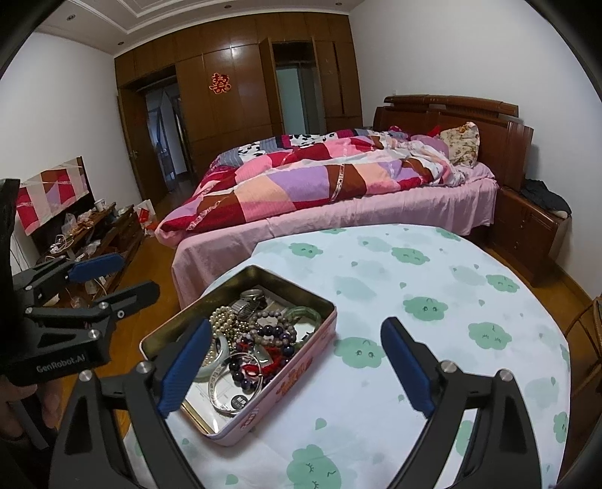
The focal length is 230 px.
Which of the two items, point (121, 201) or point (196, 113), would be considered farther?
point (196, 113)

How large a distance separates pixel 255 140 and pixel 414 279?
3.279 meters

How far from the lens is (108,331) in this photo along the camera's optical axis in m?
0.093

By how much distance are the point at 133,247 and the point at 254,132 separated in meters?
2.247

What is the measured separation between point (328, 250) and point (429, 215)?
88.0 centimetres

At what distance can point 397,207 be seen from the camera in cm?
97.6

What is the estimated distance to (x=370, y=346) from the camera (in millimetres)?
255

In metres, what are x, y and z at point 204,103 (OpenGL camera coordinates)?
(-1.249, 2.143, -2.518)

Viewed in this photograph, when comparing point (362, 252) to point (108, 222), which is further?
point (108, 222)

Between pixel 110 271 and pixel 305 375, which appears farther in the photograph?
pixel 305 375

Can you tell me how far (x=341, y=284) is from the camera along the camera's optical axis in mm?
349

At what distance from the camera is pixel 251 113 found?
278.5cm

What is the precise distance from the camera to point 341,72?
8.602 ft

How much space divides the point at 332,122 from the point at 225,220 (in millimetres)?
2960

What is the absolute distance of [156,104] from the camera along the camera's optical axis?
3.038 metres

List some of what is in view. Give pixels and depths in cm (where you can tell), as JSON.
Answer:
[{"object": "silver bangle", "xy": [226, 399]}, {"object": "bed", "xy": [339, 188], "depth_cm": 97.3}]

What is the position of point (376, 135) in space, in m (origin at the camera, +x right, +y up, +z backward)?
(0.631, 0.928, -1.510)

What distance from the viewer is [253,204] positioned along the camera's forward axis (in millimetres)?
915
